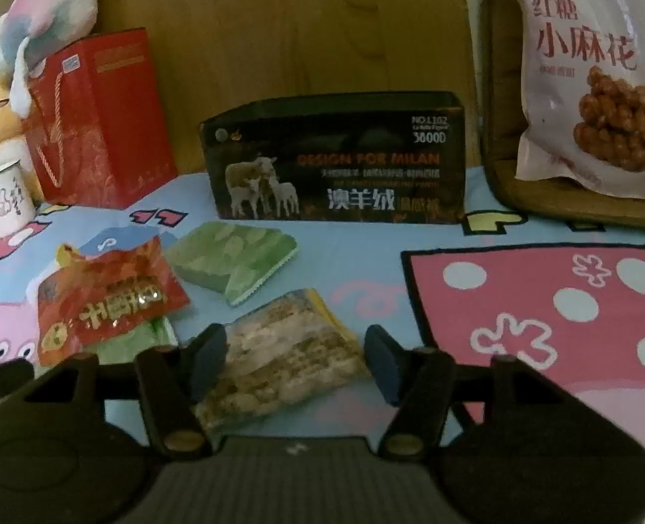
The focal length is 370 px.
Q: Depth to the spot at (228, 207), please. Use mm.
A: 297 mm
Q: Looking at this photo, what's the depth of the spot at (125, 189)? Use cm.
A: 36.2 cm
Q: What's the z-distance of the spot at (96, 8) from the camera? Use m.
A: 0.317 m
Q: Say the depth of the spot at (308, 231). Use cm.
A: 27.0 cm
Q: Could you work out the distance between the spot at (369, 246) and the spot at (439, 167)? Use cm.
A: 7.2 cm
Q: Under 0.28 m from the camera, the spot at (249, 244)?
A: Yes
